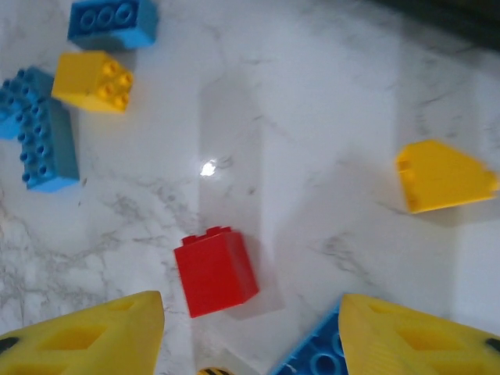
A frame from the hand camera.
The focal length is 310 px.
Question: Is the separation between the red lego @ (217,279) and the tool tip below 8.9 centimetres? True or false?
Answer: True

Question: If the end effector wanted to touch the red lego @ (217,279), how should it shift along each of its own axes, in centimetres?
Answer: left 2, down 4, forward 6

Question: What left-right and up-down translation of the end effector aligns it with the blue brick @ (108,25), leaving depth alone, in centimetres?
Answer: left 10, up 9

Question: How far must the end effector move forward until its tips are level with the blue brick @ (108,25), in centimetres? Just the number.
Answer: 18

